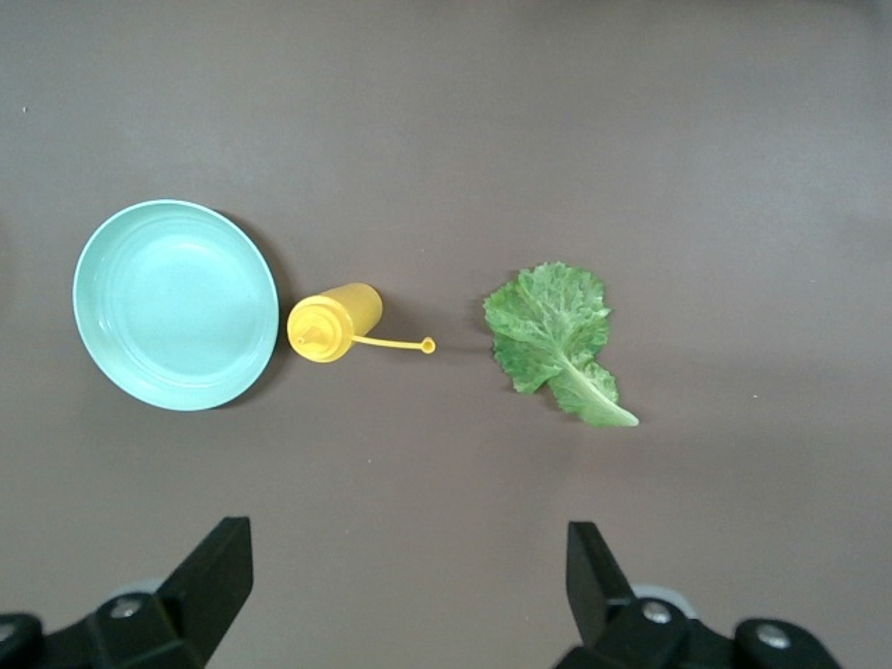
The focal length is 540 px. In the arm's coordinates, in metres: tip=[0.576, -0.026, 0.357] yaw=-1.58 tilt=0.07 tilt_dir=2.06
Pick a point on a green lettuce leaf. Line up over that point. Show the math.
Green lettuce leaf: at (547, 317)
Spot straight below the gripper: (457, 342)
Gap right in the picture: about 0.083 m
Gap up in the picture: about 0.027 m
Picture right, in the arm's axes = (cos(yaw), sin(yaw)) = (cos(-1.58), sin(-1.58)) = (-0.009, -1.000)
Picture up, in the arm's axes = (-sin(yaw), cos(yaw)) = (1.000, -0.009)
Move = gap right * picture right + gap up * picture up = 0.083 * (-0.009, -1.000) + 0.027 * (1.000, -0.009) = (0.026, -0.083) m
New position = tip + move = (0.576, -0.026) + (0.026, -0.083) = (0.602, -0.109) m
Length of the move = sqrt(0.026^2 + (-0.083)^2) = 0.087 m
Lined up to begin with (within 0.02 m)? 0.087 >= 0.02, so no
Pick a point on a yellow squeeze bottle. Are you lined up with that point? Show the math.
Yellow squeeze bottle: at (329, 321)
Spot straight below the gripper: (457, 342)
Gap right in the picture: about -0.082 m
Gap up in the picture: about 0.039 m
Picture right, in the arm's axes = (cos(yaw), sin(yaw)) = (cos(-1.58), sin(-1.58)) = (-0.009, -1.000)
Picture up, in the arm's axes = (-sin(yaw), cos(yaw)) = (1.000, -0.009)
Move = gap right * picture right + gap up * picture up = -0.082 * (-0.009, -1.000) + 0.039 * (1.000, -0.009) = (0.040, 0.082) m
New position = tip + move = (0.576, -0.026) + (0.040, 0.082) = (0.616, 0.056) m
Length of the move = sqrt(0.040^2 + 0.082^2) = 0.091 m
Lined up (within 0.02 m)? 0.091 >= 0.02, so no
